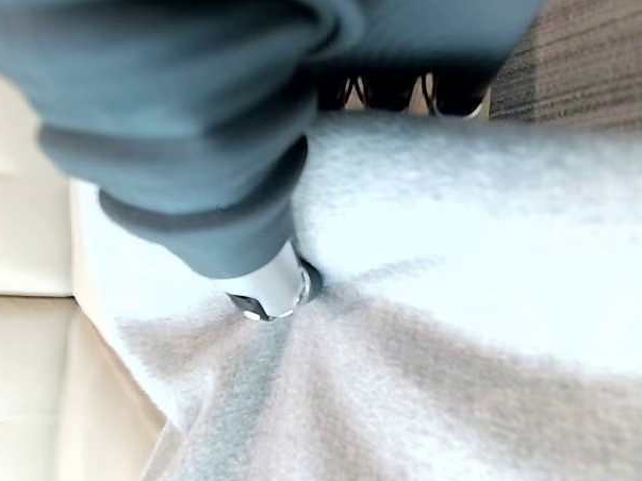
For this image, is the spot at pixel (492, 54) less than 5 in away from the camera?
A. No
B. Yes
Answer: B. Yes
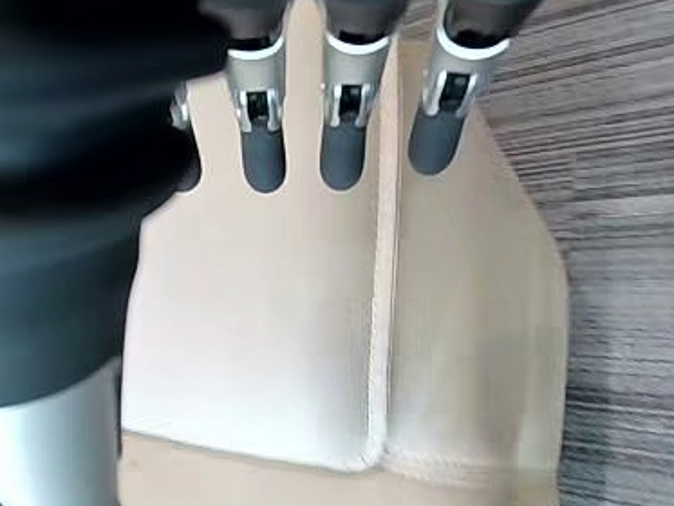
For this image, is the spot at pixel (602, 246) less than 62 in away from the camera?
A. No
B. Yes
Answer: B. Yes
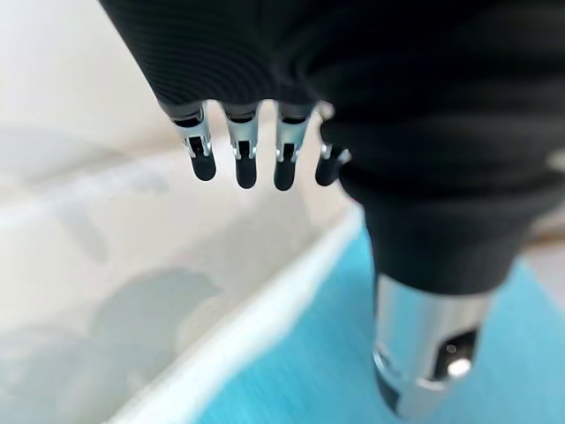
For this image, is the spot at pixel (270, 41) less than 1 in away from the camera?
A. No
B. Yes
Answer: A. No
